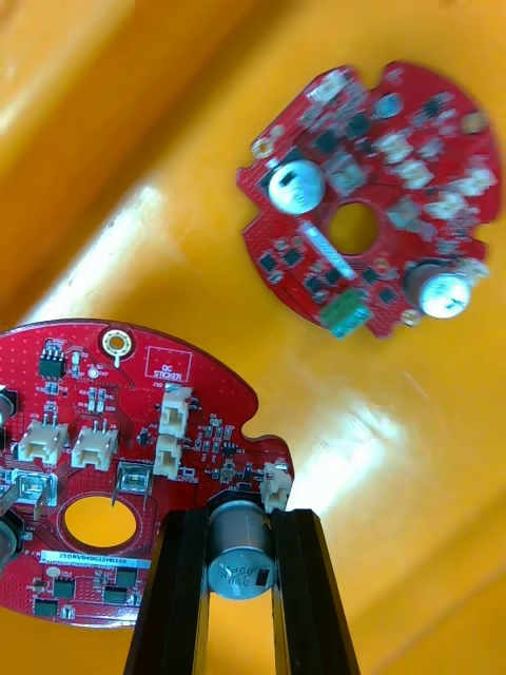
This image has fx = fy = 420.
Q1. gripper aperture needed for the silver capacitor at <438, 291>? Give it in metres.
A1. approx. 0.022 metres

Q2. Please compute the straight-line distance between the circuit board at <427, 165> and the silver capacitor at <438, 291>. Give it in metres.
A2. approx. 0.043 metres

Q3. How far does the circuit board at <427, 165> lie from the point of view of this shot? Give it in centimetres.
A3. approx. 13.9 centimetres

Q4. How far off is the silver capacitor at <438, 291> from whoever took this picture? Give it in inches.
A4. approx. 5.6 inches

